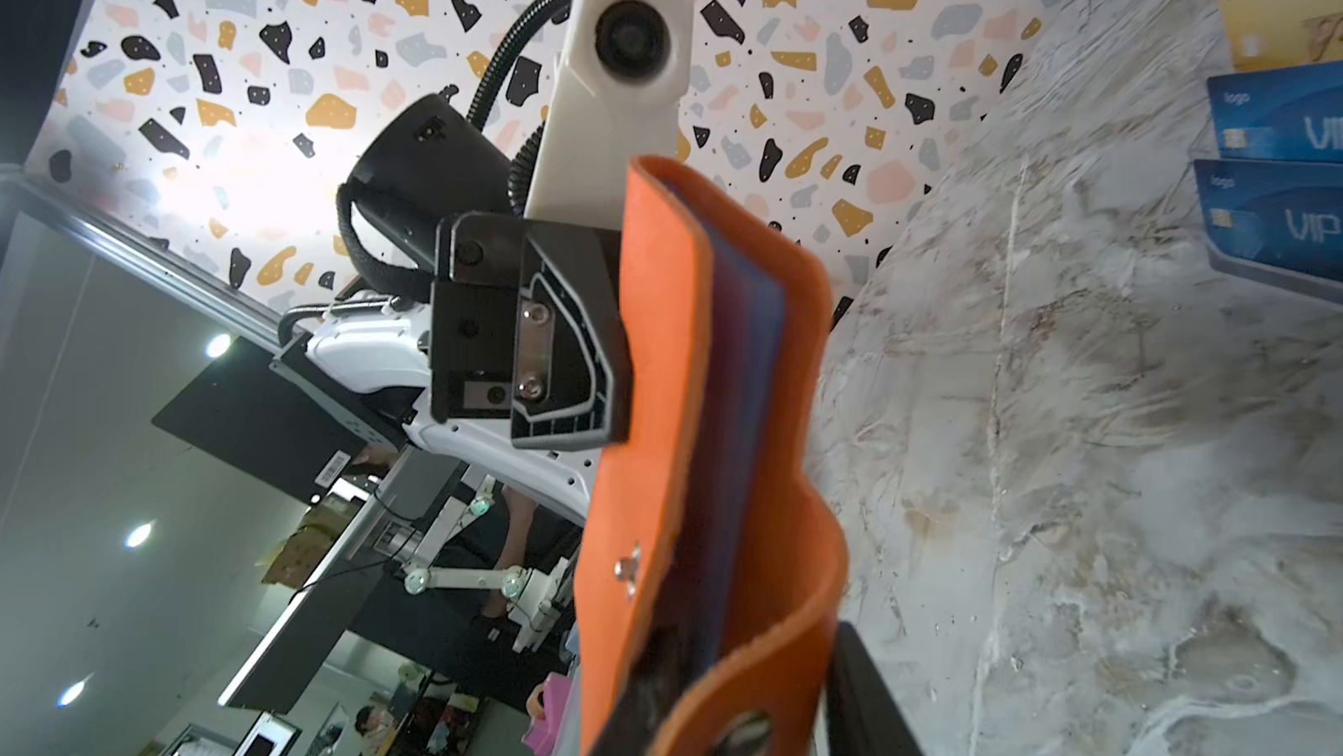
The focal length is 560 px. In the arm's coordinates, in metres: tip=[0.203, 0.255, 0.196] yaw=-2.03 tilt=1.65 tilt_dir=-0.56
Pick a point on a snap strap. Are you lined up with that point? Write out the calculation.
Snap strap: pixel (736, 738)
Going straight down, the gripper lands: below the picture
Error right in the picture ≈ 0.009 m
Error up in the picture ≈ -0.022 m, after correcting for the viewing angle (in raw pixels, the point is above the landing spot)
Picture right, in the arm's axes = (cos(yaw), sin(yaw)) = (cos(-2.03), sin(-2.03)) = (-0.443, -0.896)
Picture up, in the arm's axes = (-sin(yaw), cos(yaw)) = (0.896, -0.443)
Move = error right · picture right + error up · picture up = 0.009 · (-0.443, -0.896) + (-0.022) · (0.896, -0.443) = (-0.024, 0.002) m
Goal = tip + move = (0.203, 0.255) + (-0.024, 0.002) = (0.179, 0.257) m
Length of the move = √((-0.024)² + 0.002²) = 0.024 m
Lined up (within 0.02 m)? 0.024 ≥ 0.02, so no
